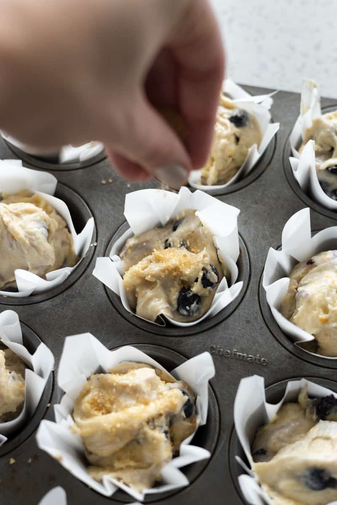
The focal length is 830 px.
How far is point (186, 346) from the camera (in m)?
0.411
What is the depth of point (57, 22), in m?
0.259
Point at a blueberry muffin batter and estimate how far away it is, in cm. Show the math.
Position in the image: (133, 422)
Edge pixels: (100, 479), (160, 370)
Size in pixels = √((160 - 100)² + (479 - 370)²) = 124 px
True size ≈ 5.6 cm
Depth = focal length × true size / size in pixels = 830 × 5.6 / 124 = 37.5 cm
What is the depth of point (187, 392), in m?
0.390
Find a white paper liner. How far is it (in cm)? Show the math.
Position in the image: (159, 214)
Edge pixels: (97, 258), (238, 240)
Size in pixels = √((238 - 97)² + (258 - 240)²) = 142 px
True size ≈ 7.4 cm
Depth = focal length × true size / size in pixels = 830 × 7.4 / 142 = 43.3 cm
